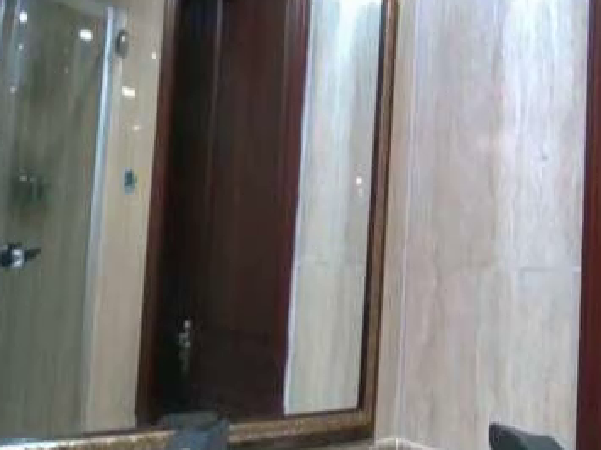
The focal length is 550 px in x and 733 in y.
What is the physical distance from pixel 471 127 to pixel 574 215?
0.769 ft

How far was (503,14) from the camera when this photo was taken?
39.60 inches

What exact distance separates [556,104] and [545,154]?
67mm

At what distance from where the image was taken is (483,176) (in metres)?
1.00

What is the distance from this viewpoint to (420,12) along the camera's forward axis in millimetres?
1139

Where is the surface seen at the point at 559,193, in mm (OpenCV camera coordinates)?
(432, -40, 893)

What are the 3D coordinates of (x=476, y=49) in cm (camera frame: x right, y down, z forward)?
(33.5, -25.0, 103.7)

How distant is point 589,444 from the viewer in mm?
786

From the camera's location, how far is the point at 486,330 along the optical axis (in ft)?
3.12

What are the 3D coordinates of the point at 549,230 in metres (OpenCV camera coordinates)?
(0.418, 0.007, 0.898)

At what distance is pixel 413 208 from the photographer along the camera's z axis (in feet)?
3.57

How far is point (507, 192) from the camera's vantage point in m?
0.96

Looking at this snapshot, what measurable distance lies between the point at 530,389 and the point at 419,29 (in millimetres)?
586

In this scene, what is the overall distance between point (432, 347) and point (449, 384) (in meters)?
0.06

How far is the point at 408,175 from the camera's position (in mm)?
1109

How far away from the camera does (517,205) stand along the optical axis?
0.94 meters

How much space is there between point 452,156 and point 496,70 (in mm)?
142
